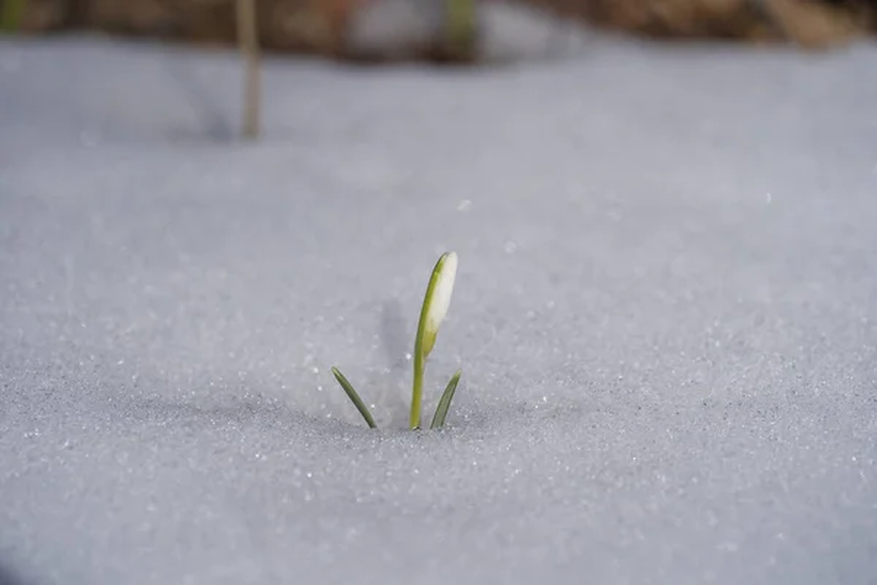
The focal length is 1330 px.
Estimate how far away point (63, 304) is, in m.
0.316
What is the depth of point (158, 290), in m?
0.327
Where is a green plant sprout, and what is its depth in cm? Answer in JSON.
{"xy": [421, 348], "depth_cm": 27.4}
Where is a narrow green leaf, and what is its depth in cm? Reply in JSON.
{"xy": [354, 397], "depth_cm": 27.4}
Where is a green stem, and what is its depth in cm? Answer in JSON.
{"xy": [417, 383], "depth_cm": 27.5}
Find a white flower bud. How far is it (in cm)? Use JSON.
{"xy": [439, 299], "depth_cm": 27.0}
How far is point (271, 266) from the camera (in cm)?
34.3
